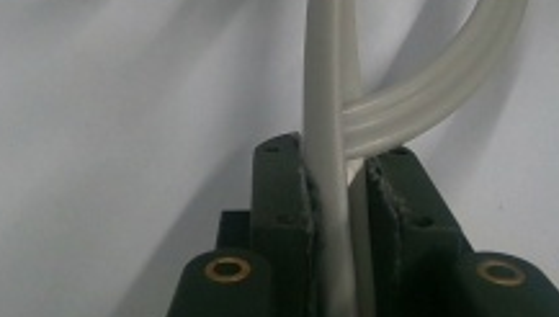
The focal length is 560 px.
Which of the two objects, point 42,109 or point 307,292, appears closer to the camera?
point 307,292

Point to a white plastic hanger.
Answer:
(328, 109)

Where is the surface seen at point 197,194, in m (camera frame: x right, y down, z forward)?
(-0.017, 0.008, 0.119)

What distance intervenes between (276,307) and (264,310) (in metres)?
0.01

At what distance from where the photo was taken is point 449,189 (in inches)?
4.92

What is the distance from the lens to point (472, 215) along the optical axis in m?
0.12

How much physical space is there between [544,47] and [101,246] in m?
0.12

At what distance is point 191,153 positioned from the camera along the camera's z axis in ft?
0.40

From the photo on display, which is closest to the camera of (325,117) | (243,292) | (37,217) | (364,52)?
(243,292)

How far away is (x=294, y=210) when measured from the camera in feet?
0.25

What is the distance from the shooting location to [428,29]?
0.462 feet

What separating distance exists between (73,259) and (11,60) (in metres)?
0.05

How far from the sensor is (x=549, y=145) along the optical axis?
0.431 ft

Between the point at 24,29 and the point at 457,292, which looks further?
the point at 24,29

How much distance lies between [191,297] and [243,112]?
0.07 m

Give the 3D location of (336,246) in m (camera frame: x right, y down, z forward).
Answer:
(0.008, 0.013, 0.081)

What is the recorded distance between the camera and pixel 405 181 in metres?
0.08

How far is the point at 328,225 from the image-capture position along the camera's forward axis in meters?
0.08
